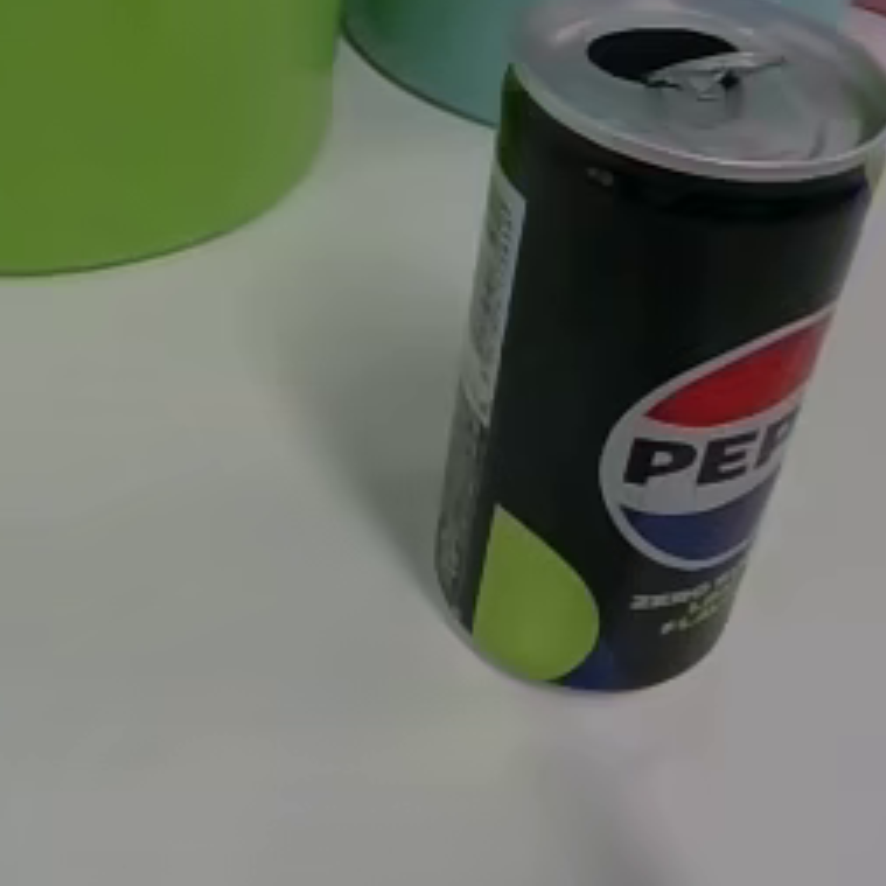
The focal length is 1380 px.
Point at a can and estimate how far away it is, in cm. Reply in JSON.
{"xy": [670, 225], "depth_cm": 16.9}
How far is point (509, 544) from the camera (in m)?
0.210
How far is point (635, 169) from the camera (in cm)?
16.7
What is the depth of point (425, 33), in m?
0.366
